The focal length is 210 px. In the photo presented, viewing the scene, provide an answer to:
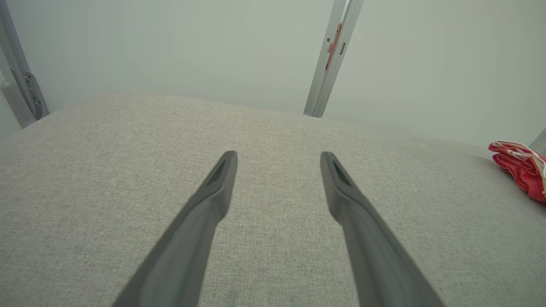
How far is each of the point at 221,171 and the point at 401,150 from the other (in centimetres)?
40.2

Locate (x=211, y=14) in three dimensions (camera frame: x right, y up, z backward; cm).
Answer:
(-17.8, 40.8, -58.7)

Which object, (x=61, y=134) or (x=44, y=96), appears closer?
(x=61, y=134)

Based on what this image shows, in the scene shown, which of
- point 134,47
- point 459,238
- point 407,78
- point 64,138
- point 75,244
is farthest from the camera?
point 407,78

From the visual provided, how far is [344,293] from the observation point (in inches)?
7.00

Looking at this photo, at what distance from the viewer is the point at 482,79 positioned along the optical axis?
69.7 centimetres

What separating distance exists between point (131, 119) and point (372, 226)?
1.208 ft

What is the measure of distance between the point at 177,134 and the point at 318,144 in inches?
8.74

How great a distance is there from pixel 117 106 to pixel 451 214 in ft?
1.783

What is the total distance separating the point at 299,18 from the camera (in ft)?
1.952

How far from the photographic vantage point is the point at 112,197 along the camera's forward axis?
206 mm

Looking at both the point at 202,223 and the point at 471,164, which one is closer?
the point at 202,223

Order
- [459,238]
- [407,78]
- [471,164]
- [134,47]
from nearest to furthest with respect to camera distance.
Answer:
[459,238], [471,164], [134,47], [407,78]

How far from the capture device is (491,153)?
1.656 ft

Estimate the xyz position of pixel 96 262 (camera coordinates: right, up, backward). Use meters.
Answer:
(-0.140, -0.087, -0.161)

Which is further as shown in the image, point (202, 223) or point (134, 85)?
point (134, 85)

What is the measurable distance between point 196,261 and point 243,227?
5.81 inches

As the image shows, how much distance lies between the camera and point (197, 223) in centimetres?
6.8

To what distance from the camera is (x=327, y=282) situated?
0.181 metres

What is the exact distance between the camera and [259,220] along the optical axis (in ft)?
0.705

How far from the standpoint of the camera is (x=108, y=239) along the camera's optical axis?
0.176 m

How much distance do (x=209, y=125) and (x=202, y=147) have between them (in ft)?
0.204

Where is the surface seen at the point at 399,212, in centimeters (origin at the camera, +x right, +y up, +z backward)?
(15.6, -7.3, -25.7)
